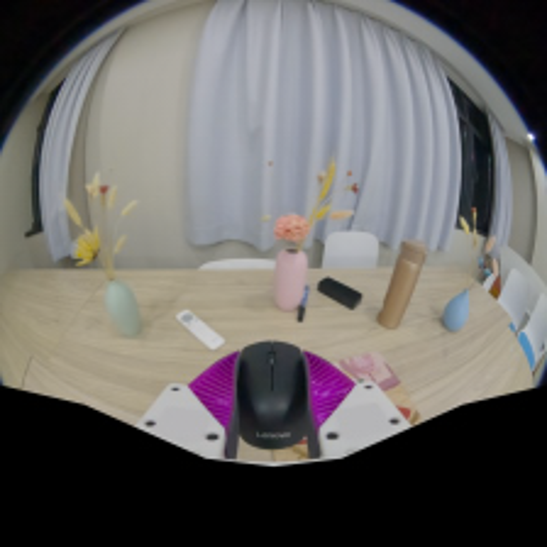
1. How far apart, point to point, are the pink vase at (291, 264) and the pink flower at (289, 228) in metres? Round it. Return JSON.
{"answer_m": 0.10}
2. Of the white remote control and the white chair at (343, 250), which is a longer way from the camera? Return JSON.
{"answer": "white chair"}
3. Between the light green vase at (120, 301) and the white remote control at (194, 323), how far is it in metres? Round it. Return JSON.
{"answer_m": 0.17}
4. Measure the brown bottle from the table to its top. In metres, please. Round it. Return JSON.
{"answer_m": 0.21}
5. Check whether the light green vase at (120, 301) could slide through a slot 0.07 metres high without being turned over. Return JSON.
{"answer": false}
